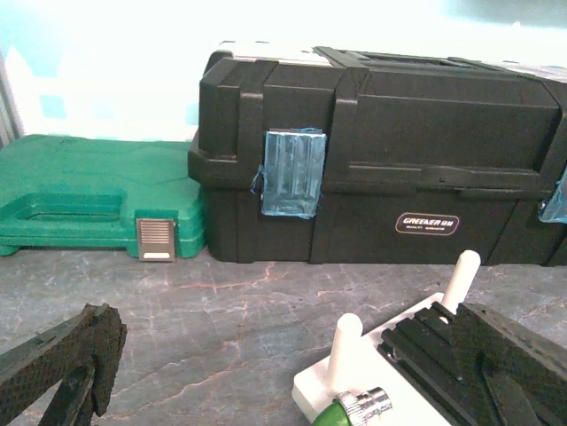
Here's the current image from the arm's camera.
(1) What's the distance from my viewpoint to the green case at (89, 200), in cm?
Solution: Approx. 33.1 centimeters
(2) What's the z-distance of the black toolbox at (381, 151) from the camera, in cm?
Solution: Approx. 28.9 centimeters
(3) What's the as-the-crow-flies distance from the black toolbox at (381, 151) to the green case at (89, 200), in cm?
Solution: Approx. 27.6 centimeters
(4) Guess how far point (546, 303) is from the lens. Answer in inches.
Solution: Approx. 12.7 inches
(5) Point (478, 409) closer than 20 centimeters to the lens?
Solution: Yes
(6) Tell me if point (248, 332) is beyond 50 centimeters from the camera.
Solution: No
